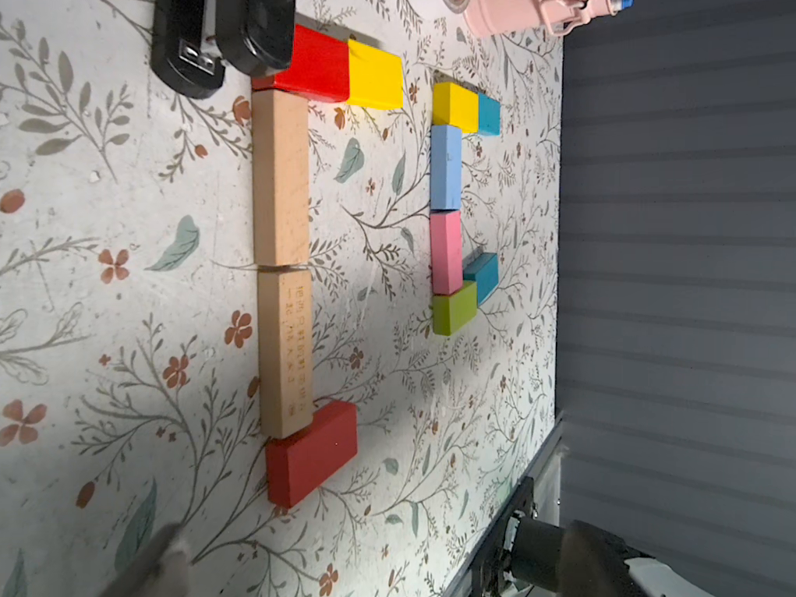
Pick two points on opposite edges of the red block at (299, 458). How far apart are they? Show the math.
Physical span ≈ 6.1 cm
Endpoints: (268, 483), (355, 416)
Apparent span = √((355 − 268)² + (483 − 416)²) = 110 px
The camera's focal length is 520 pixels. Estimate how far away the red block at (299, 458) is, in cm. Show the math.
Distance = focal length × physical span ÷ apparent span = 520 × 6.1 ÷ 110 = 28.8 cm
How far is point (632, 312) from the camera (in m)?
0.799
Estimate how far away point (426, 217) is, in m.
0.404
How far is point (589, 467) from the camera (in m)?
0.856
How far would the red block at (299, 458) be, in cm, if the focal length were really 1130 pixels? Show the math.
Distance = focal length × physical span ÷ apparent span = 1130 × 6.1 ÷ 110 = 62.7 cm
